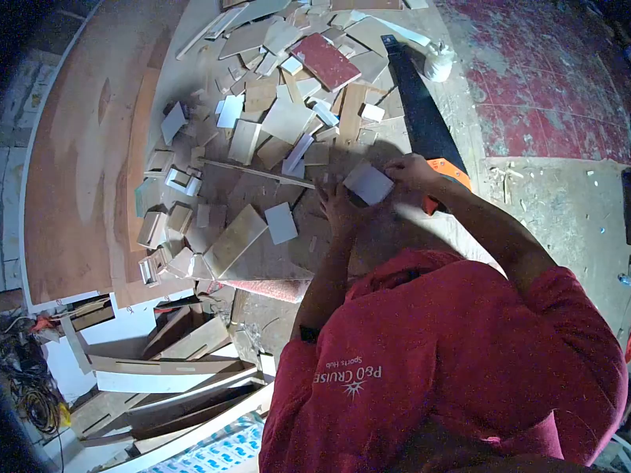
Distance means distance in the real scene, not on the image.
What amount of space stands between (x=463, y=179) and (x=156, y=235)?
34.47 inches

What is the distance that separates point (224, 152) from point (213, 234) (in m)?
0.239

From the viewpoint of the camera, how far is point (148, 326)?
4.117 feet

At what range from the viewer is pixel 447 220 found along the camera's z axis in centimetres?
49.2

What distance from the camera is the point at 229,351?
1.506 meters

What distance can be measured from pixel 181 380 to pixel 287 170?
1495mm

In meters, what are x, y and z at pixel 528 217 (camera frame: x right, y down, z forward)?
(1.184, -0.124, 0.970)

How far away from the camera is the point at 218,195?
25.69 inches

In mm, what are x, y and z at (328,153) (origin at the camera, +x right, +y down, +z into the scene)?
(28, -195, 544)

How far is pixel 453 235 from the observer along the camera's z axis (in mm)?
491

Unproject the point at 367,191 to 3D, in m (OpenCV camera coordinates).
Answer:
(0.112, -0.098, 0.514)

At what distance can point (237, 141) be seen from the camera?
1.951 feet

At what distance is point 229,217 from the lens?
645 mm

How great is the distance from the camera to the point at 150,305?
4.014 ft

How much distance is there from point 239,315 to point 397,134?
1.466 meters

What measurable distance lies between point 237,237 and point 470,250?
0.591m

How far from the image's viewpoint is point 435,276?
0.984 feet
